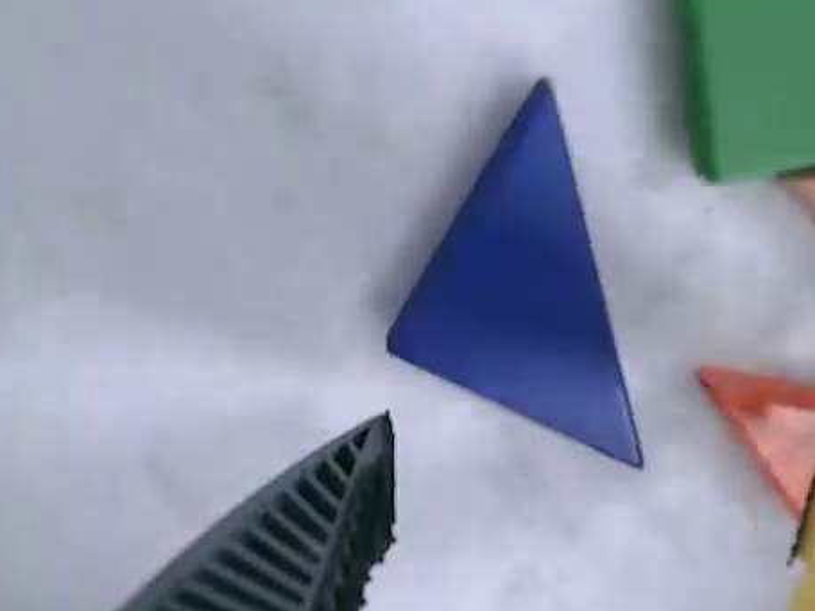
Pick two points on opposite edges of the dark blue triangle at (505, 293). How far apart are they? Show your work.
Physical size ≈ 3.3 cm
Endpoints: (395, 321), (597, 271)
Size in the image = √((597 − 395)² + (321 − 271)²) = 208 px
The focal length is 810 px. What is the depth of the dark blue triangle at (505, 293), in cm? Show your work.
Depth = focal length × physical size / size in the image = 810 × 3.3 / 208 = 12.9 cm
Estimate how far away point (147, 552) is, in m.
0.15
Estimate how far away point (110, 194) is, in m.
0.13
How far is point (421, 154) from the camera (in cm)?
12.4
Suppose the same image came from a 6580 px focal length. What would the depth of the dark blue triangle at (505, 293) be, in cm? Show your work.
Depth = focal length × physical size / size in the image = 6580 × 3.3 / 208 = 104.4 cm
